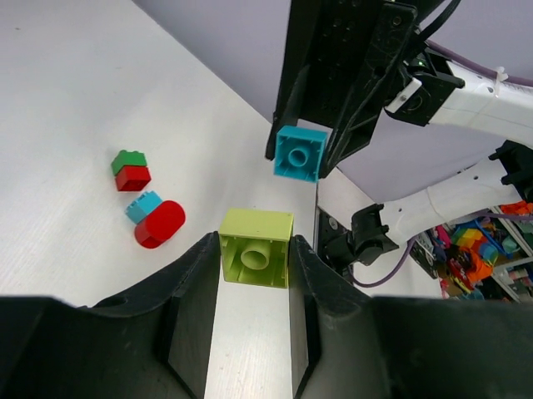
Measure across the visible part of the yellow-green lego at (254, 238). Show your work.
Actual span ≈ 3.5 cm
Opposite edges: (251, 284), (257, 210)
Span in pixels = √((257 - 251)² + (284 - 210)²) = 74 px
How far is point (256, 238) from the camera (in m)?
0.137
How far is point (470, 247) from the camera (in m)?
2.705
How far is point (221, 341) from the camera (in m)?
0.415
